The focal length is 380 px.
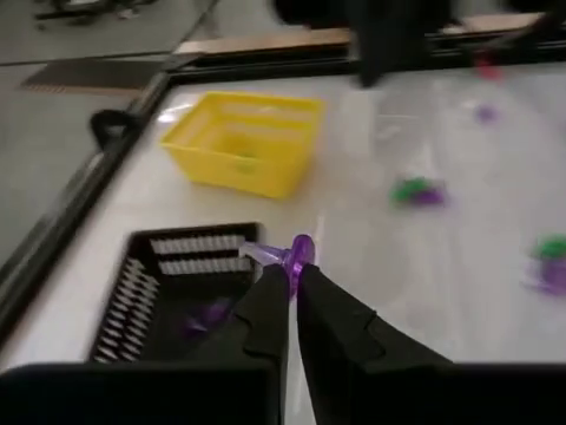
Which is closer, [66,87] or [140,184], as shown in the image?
[140,184]

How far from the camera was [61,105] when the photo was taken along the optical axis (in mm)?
2513

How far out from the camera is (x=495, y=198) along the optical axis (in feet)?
1.18

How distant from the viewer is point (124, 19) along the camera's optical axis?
355.5cm

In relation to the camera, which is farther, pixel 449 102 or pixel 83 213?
pixel 449 102

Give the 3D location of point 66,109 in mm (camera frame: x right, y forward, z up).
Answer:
(-1452, 2462, 692)

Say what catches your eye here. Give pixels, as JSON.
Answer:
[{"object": "small purple trinket", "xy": [298, 250]}]

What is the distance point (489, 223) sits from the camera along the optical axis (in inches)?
13.45

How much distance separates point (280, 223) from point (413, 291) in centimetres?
13.3

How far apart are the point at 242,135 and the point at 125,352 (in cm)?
28.8

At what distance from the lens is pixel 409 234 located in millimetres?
343

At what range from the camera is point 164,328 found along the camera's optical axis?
298 mm

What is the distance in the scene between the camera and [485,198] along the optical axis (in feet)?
1.19

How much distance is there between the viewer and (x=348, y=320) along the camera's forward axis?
7.3 centimetres

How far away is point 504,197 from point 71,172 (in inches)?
81.72

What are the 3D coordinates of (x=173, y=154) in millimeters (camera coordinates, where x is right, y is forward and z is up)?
(-114, 392, 61)

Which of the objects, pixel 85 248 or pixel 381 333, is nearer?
pixel 381 333

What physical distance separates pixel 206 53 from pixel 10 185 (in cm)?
187.1
